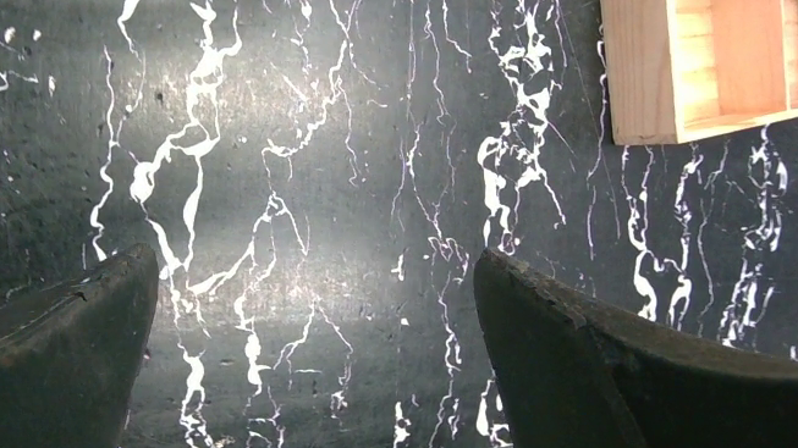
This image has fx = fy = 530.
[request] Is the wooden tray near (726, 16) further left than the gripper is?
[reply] No
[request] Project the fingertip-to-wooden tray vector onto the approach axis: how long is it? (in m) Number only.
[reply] 0.277
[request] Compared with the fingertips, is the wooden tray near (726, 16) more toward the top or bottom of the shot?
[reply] Top
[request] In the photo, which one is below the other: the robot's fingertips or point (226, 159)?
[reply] The robot's fingertips
